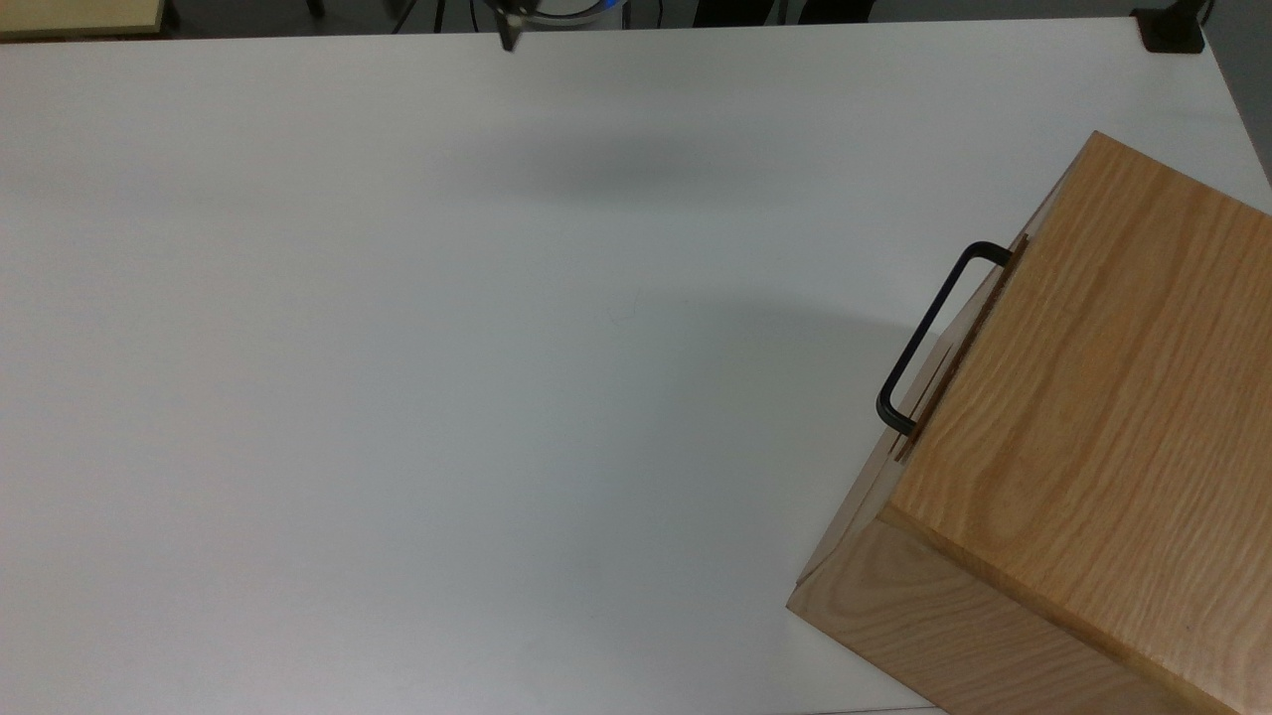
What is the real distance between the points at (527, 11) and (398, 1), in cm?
12.3
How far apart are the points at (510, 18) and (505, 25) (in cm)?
0.8
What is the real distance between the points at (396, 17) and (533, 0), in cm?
12.7
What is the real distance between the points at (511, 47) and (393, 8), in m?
0.09
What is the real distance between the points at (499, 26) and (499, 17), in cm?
1.0
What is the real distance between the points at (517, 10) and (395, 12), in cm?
11.5
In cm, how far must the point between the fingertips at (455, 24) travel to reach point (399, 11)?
4.4
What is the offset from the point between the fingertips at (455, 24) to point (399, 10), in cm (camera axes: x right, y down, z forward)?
-4.2, -1.1, 0.2
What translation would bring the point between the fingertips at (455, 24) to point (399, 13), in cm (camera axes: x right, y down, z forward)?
-4.3, -1.0, 0.4
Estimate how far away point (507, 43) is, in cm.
64.4
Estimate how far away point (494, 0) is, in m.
0.60
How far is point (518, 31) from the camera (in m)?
0.64
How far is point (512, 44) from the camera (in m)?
0.65
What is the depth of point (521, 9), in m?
0.60
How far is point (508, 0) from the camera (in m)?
0.61
